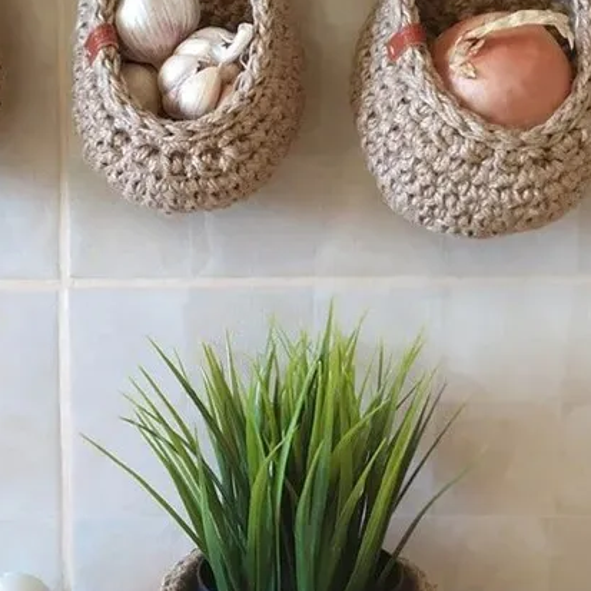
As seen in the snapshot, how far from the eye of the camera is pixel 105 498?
0.74 metres

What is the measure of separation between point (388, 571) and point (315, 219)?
204 mm

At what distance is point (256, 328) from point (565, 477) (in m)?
0.21

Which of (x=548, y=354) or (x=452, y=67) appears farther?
(x=548, y=354)

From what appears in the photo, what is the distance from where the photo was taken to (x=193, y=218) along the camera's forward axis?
707mm

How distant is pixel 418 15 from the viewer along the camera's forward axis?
65 cm

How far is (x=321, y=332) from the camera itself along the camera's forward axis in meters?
0.73

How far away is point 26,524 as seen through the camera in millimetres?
743

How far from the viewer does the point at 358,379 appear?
74 cm

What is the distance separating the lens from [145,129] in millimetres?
588

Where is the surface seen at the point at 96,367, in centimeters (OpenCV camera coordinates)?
(-12, 4, 72)

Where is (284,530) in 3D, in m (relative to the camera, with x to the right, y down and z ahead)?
(-0.01, 0.12, 0.64)

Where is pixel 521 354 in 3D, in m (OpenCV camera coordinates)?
(0.14, 0.03, 0.74)

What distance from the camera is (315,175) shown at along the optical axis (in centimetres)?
71

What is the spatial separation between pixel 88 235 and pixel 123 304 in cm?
5

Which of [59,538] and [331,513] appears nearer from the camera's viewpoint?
[331,513]

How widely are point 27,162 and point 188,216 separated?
0.33ft

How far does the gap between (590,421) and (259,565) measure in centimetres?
24

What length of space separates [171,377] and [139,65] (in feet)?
0.65

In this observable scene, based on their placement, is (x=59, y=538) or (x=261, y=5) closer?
(x=261, y=5)

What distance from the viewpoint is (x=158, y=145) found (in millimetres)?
589
